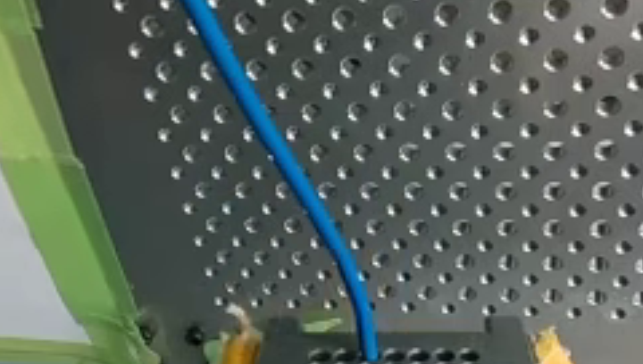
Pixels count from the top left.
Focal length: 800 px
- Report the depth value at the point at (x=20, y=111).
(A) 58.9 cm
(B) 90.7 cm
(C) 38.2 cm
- (C) 38.2 cm
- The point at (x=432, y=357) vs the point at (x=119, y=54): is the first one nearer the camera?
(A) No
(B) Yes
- (B) Yes
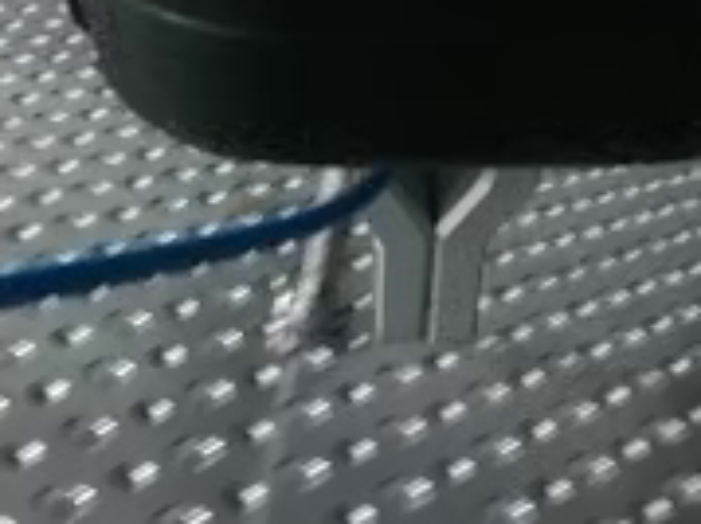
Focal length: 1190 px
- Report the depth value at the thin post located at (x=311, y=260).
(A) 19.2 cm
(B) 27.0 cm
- (B) 27.0 cm
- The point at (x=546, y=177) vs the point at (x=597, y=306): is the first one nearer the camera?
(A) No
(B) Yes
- (A) No
